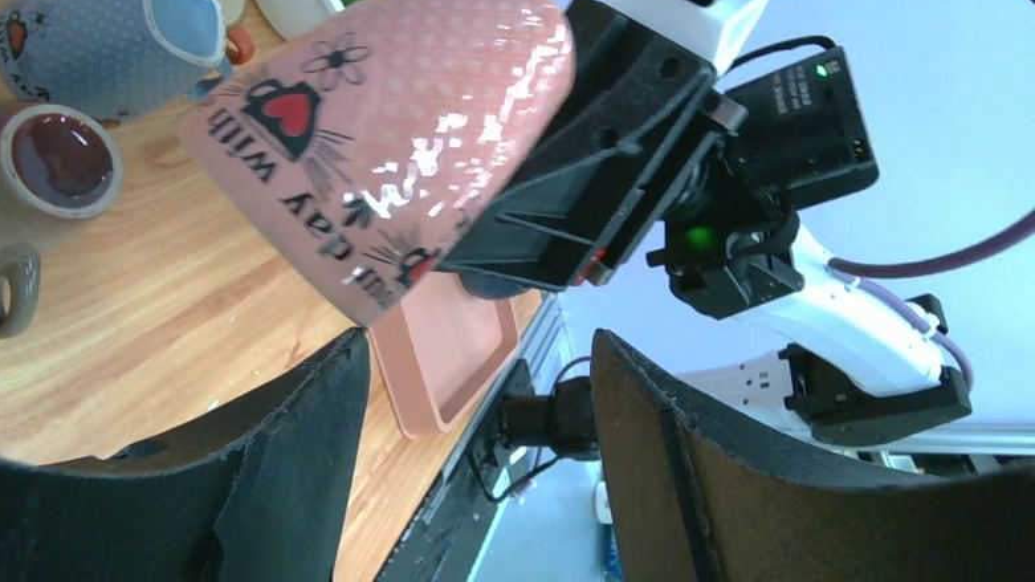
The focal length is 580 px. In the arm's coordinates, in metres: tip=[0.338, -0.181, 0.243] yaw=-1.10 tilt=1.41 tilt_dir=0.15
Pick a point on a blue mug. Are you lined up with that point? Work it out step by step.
Blue mug: at (110, 32)
Spot straight below the gripper: (8, 381)
Error right in the image ≈ -0.029 m, after correcting for the viewing angle (in raw pixels, the point is right of the landing spot)
Error up in the image ≈ 0.140 m
Image right, in the arm's axes = (cos(yaw), sin(yaw)) = (cos(-1.10), sin(-1.10)) = (0.454, -0.891)
Image up, in the arm's axes = (-sin(yaw), cos(yaw)) = (0.891, 0.454)
Move = error right × image right + error up × image up = -0.029 × (0.454, -0.891) + 0.140 × (0.891, 0.454) = (0.112, 0.089) m
Target = tip + move = (0.338, -0.181) + (0.112, 0.089) = (0.450, -0.092) m
Distance to move = √(0.112² + 0.089²) = 0.143 m
Lined up (within 0.02 m)? 0.143 ≥ 0.02, so no
